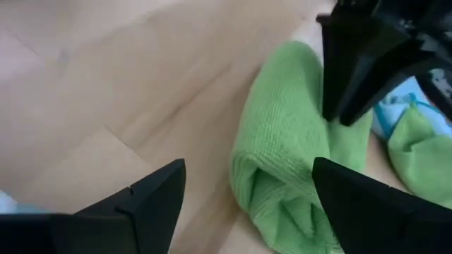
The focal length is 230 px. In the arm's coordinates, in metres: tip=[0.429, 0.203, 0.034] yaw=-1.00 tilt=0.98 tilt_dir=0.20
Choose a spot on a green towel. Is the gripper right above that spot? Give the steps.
Green towel: at (286, 136)
Where the gripper would land: (242, 170)
Error right in the image ≈ 0.018 m
Error up in the image ≈ 0.017 m
Image right, in the arm's axes = (cos(yaw), sin(yaw)) = (cos(-1.00), sin(-1.00)) = (0.540, -0.841)
Image up, in the arm's axes = (-sin(yaw), cos(yaw)) = (0.841, 0.540)
Move = error right * image right + error up * image up = 0.018 * (0.540, -0.841) + 0.017 * (0.841, 0.540) = (0.024, -0.006) m
Target = tip + move = (0.429, 0.203) + (0.024, -0.006) = (0.453, 0.197) m
Distance to move = sqrt(0.024^2 + (-0.006)^2) = 0.025 m
Lined up (within 0.02 m)? 0.025 >= 0.02, so no
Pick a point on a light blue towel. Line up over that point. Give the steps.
Light blue towel: at (407, 95)
Where the gripper would land: (242, 170)
Error right in the image ≈ 0.292 m
Error up in the image ≈ 0.168 m
Image right, in the arm's axes = (cos(yaw), sin(yaw)) = (cos(-1.00), sin(-1.00)) = (0.540, -0.841)
Image up, in the arm's axes = (-sin(yaw), cos(yaw)) = (0.841, 0.540)
Move = error right * image right + error up * image up = 0.292 * (0.540, -0.841) + 0.168 * (0.841, 0.540) = (0.299, -0.155) m
Target = tip + move = (0.429, 0.203) + (0.299, -0.155) = (0.728, 0.048) m
Distance to move = sqrt(0.299^2 + (-0.155)^2) = 0.337 m
Lined up before the move (within 0.02 m)? 0.337 >= 0.02, so no
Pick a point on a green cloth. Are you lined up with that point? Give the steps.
Green cloth: at (419, 150)
Where the gripper would land: (242, 170)
Error right in the image ≈ 0.253 m
Error up in the image ≈ 0.072 m
Image right, in the arm's axes = (cos(yaw), sin(yaw)) = (cos(-1.00), sin(-1.00)) = (0.540, -0.841)
Image up, in the arm's axes = (-sin(yaw), cos(yaw)) = (0.841, 0.540)
Move = error right * image right + error up * image up = 0.253 * (0.540, -0.841) + 0.072 * (0.841, 0.540) = (0.197, -0.174) m
Target = tip + move = (0.429, 0.203) + (0.197, -0.174) = (0.626, 0.029) m
Distance to move = sqrt(0.197^2 + (-0.174)^2) = 0.263 m
Lined up (within 0.02 m)? 0.263 >= 0.02, so no
